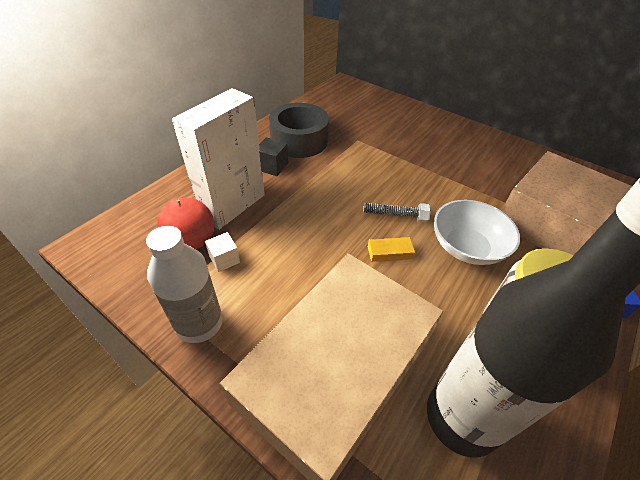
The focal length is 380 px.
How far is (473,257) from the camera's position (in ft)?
1.58

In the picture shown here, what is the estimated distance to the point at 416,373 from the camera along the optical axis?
1.371 feet

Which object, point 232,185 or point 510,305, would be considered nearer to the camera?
point 510,305

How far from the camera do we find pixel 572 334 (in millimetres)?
214

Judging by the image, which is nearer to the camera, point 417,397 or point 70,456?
point 417,397

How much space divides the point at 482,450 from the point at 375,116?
622 mm

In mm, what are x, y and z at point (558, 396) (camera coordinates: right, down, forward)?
(153, 100, 243)

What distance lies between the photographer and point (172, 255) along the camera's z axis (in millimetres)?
342

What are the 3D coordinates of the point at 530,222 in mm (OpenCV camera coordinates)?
(297, -25, 535)

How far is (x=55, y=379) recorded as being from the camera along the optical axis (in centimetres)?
108.7

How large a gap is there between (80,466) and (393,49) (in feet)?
4.03

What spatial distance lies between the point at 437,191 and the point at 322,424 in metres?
0.43

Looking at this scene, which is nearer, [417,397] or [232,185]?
[417,397]

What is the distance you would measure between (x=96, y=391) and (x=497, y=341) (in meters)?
1.16

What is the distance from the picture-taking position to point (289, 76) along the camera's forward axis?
3.162ft

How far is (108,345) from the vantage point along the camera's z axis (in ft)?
2.94

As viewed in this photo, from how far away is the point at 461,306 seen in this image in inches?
18.78
